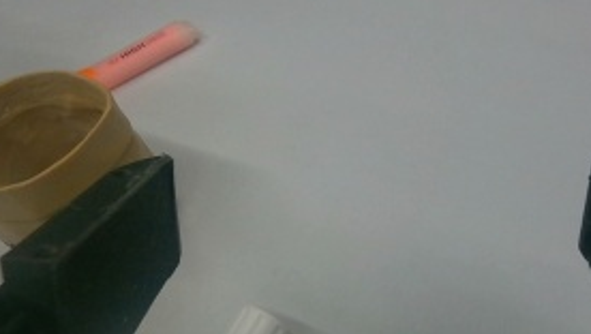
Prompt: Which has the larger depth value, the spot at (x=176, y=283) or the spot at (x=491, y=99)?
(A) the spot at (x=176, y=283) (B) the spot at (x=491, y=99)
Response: (B)

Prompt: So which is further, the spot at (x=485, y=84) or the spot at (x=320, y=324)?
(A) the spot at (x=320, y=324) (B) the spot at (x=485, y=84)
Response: (B)

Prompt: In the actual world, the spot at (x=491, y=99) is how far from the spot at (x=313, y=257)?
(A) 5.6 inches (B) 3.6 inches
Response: (A)

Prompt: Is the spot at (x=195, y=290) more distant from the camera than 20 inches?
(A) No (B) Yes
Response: (A)

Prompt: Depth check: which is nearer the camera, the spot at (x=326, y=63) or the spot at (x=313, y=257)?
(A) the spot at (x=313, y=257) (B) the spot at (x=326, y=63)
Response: (A)

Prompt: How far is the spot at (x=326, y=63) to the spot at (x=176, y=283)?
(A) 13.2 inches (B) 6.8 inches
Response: (B)

